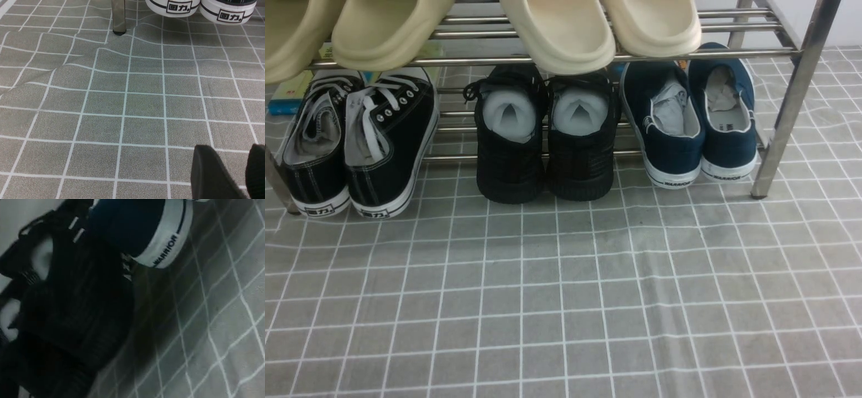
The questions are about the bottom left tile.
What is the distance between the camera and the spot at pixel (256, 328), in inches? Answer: roughly 16.6 in
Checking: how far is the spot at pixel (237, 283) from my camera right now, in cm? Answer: roughly 46.9 cm
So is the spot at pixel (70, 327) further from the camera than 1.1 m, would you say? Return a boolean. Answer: false
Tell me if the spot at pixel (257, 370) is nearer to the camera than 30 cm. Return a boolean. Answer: false
